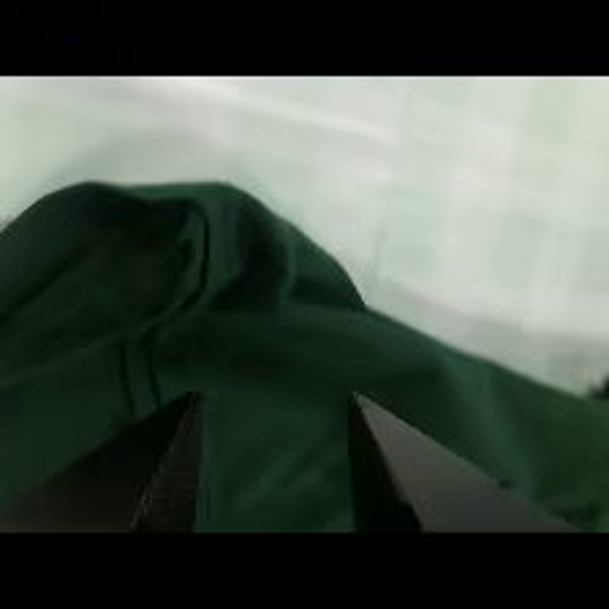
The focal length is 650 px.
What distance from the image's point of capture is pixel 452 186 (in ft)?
1.004

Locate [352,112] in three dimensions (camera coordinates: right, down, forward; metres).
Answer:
(0.028, -0.082, 0.265)

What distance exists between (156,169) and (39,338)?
0.070m

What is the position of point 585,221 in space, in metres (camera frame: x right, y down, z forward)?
(0.172, -0.053, 0.371)

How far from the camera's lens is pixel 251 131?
0.243 meters

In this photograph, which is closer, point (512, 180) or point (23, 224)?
point (23, 224)

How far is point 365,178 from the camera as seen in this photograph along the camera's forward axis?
0.276m

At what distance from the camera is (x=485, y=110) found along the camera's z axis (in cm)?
30.5

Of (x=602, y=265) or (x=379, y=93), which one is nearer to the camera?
(x=379, y=93)

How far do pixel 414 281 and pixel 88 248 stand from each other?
0.507ft

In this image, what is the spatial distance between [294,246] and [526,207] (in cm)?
14.7

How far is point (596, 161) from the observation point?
362 millimetres

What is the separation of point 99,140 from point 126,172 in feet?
0.044

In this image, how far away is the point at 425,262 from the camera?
0.309 m

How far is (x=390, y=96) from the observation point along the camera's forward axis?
0.898ft

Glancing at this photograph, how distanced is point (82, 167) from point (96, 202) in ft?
0.041

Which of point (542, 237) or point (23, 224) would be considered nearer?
point (23, 224)

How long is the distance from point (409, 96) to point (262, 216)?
0.286 feet

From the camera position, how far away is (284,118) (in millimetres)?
249

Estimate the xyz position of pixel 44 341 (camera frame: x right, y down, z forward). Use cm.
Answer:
(-8.0, 0.9, 21.9)

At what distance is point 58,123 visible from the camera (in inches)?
8.09
